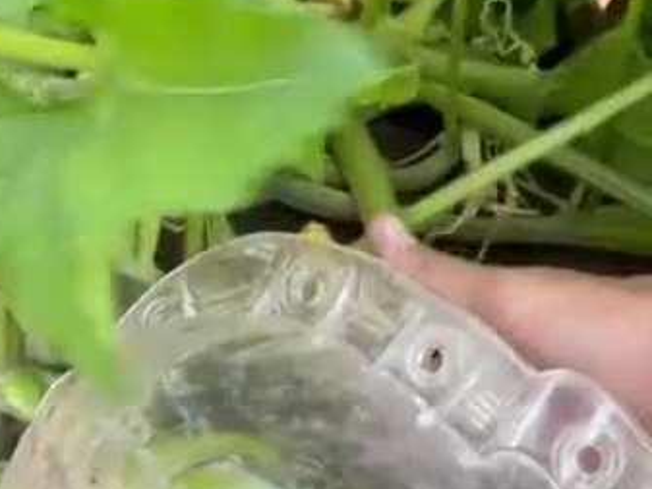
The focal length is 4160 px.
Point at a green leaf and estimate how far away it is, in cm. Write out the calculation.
Position in the image: (221, 87)
Endpoints: (109, 111), (376, 60)
Size in pixels = sqrt((376 - 109)**2 + (111 - 60)**2) = 272 px
Real size ~ 6.8 cm
Distance = focal length * real size / size in pixels = 4160 * 6.8 / 272 = 104.0 cm
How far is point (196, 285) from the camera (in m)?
1.386
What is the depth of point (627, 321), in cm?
139.1
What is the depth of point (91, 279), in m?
1.054
